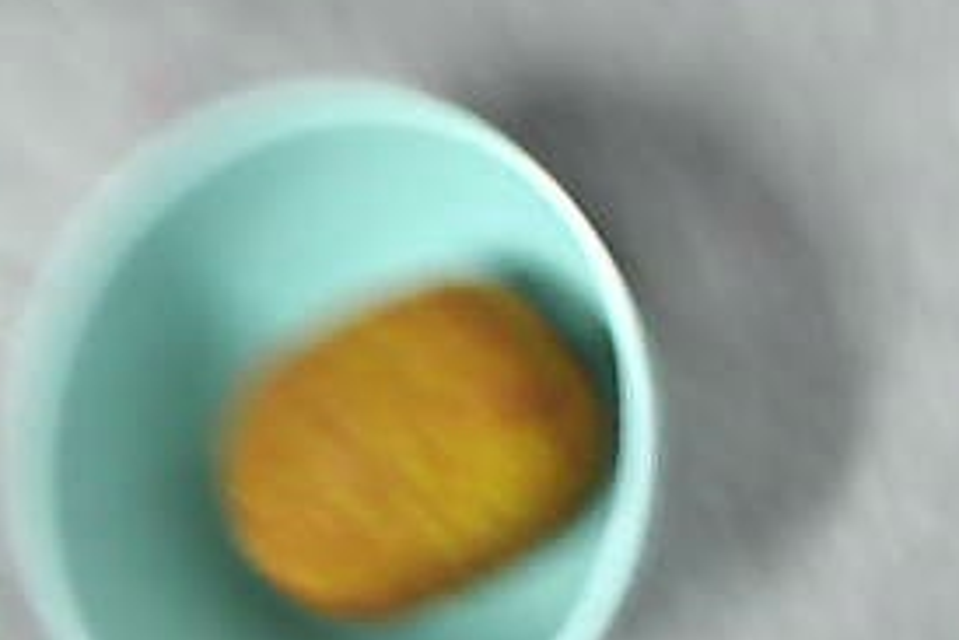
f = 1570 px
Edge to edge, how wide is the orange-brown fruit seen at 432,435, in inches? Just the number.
2.7

